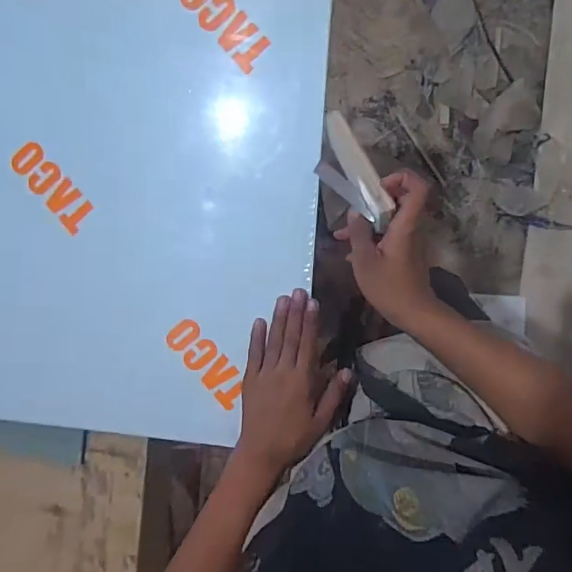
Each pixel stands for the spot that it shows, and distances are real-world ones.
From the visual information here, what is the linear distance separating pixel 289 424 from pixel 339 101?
984mm

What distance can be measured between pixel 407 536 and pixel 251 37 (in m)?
0.47

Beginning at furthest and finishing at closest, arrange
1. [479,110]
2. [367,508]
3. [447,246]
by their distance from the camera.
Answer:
1. [447,246]
2. [479,110]
3. [367,508]

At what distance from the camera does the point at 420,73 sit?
1.18m

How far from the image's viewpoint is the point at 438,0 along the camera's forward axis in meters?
1.15

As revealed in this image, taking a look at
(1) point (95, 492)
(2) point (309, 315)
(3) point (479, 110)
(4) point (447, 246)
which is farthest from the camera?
(4) point (447, 246)

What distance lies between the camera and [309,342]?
1.740 ft

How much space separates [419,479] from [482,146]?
1.05 m

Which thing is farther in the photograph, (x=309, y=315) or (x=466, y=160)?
(x=466, y=160)

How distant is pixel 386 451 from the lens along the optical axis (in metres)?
0.41

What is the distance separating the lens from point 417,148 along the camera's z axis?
1.23 metres

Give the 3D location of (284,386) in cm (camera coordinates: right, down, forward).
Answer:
(0.1, 10.4, 52.8)

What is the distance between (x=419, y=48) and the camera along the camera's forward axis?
1203 mm

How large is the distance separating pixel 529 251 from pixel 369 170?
37.32 inches

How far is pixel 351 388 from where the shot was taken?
54.2cm

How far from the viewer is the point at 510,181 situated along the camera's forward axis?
1.19 metres

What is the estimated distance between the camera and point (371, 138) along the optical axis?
125.5 cm

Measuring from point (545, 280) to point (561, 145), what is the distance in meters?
0.35

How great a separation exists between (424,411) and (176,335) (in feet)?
0.92

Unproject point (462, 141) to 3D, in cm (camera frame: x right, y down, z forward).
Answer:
(47.0, -38.4, 119.9)

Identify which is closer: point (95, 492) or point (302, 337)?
point (302, 337)

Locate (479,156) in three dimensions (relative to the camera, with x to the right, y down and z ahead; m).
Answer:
(0.512, -0.344, 1.195)

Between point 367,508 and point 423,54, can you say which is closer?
point 367,508
